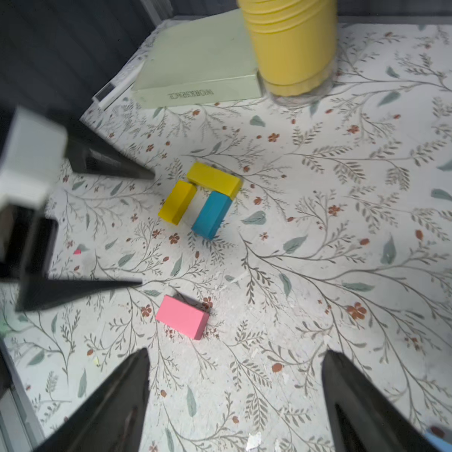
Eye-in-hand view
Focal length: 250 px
A caption banner slides in from one edge of the photo. From which edge, bottom or top, must it come to cover the teal block seen at (211, 214) before the pink block seen at (182, 316)?
Top
If the picture were mirrored top-to-bottom, would the teal block seen at (211, 214) then sit nearer the bottom edge than the pink block seen at (182, 316)?
Yes
